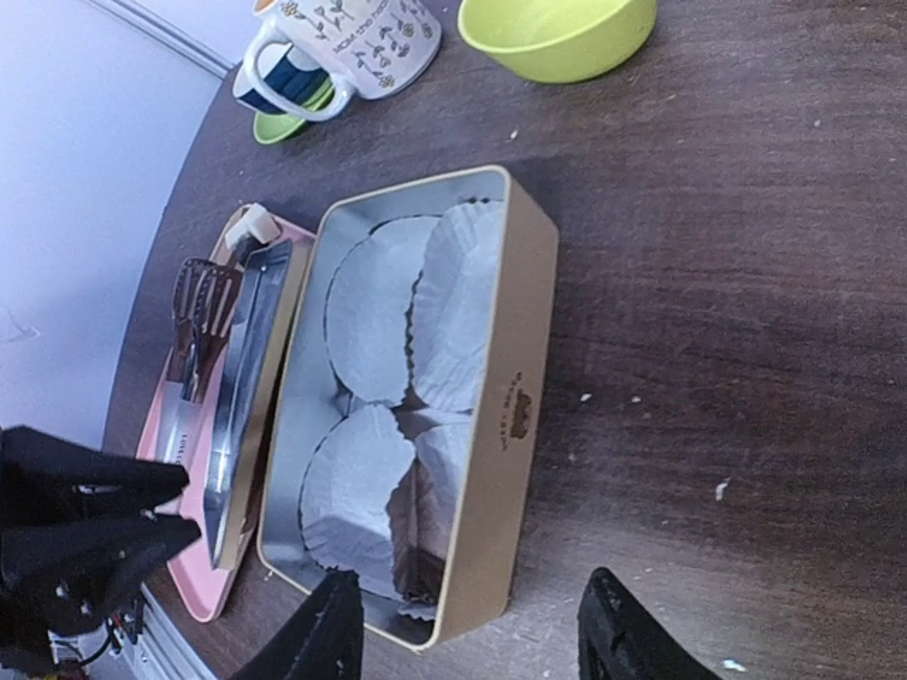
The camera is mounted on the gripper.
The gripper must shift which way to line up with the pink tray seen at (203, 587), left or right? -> Pretty sure it's left.
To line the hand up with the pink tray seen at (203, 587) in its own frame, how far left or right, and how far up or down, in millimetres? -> It's 207mm to the left and 220mm down.
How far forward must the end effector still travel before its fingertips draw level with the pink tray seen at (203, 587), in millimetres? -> That'd be 141mm.
